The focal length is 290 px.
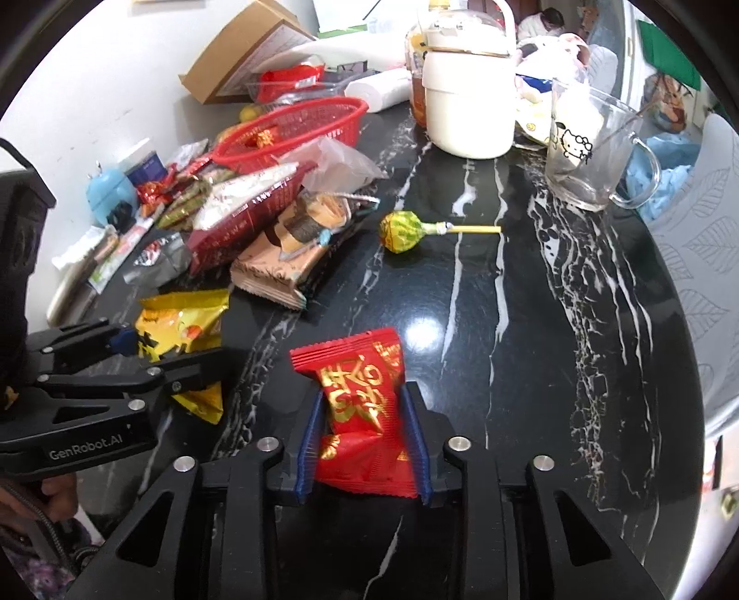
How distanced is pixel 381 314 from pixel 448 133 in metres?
0.208

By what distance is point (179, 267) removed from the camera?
205mm

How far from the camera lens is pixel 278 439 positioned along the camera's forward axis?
0.078 metres

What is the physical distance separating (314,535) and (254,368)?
9.8 centimetres

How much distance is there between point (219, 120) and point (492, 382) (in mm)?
776

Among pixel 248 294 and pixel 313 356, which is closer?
pixel 313 356

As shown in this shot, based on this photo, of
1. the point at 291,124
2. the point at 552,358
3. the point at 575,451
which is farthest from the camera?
the point at 291,124

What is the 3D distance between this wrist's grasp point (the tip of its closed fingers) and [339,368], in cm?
2.3

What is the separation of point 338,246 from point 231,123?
0.668m

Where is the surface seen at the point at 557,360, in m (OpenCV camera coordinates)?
(0.104, 0.024, 0.127)

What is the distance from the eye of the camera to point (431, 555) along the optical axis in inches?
3.45

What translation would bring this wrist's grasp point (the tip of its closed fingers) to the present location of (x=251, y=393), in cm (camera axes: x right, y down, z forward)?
(-6.4, 0.7, 1.7)

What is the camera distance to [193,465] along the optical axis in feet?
0.203

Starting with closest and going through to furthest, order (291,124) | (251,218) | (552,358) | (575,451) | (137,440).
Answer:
(137,440)
(575,451)
(552,358)
(251,218)
(291,124)

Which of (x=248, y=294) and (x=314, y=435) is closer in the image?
(x=314, y=435)

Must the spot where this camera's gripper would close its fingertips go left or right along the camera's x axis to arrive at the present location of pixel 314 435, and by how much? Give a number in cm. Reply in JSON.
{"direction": "left", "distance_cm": 1.7}

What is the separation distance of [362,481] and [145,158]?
0.560 metres

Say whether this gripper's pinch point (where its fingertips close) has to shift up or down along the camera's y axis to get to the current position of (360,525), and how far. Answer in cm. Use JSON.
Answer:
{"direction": "down", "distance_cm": 5.6}

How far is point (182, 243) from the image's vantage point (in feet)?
0.621

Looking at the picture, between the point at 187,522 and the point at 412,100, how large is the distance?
0.426m

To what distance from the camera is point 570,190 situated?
0.185 meters

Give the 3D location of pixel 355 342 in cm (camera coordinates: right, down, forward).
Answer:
(-0.4, 1.2, 12.6)

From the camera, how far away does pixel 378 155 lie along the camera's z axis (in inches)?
10.96

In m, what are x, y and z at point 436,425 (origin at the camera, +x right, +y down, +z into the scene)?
(0.024, 0.036, 0.087)

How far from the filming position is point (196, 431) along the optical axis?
0.445ft

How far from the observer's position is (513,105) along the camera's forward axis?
0.622 feet

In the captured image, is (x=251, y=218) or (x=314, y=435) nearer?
(x=314, y=435)
